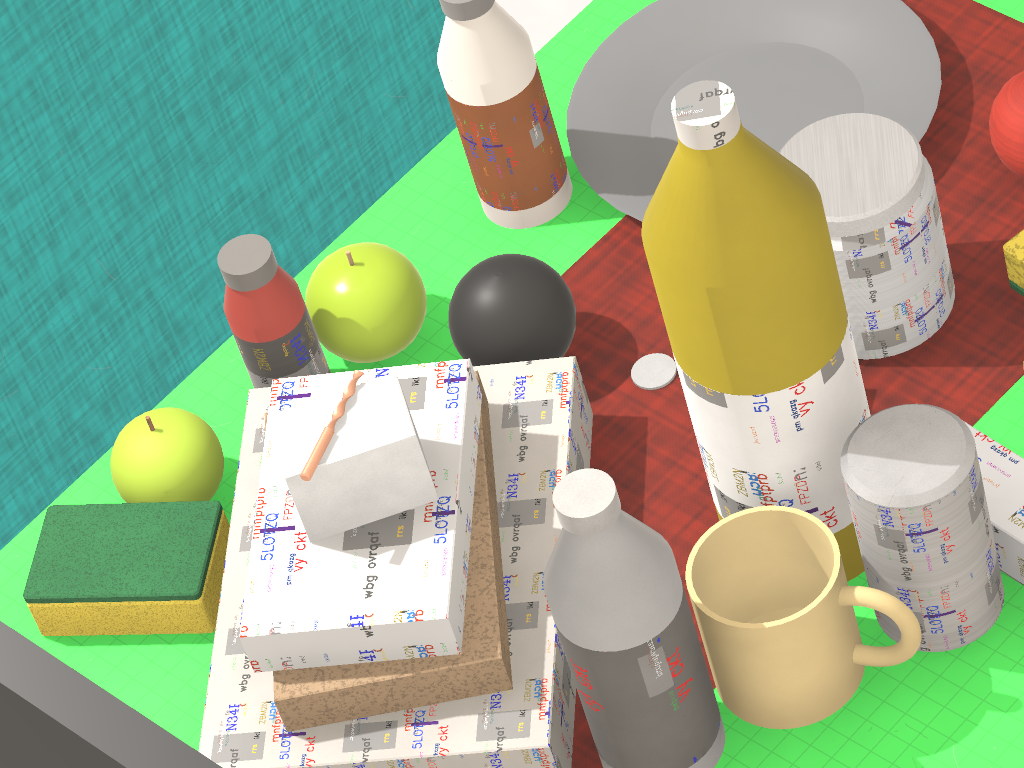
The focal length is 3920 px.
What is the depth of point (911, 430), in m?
1.906
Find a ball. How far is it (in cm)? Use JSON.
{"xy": [511, 311], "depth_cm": 210.2}
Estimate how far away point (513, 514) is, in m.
2.023
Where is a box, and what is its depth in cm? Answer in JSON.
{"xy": [375, 564], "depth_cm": 194.4}
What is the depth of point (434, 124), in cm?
277.5
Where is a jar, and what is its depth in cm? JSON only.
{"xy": [880, 228], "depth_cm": 203.6}
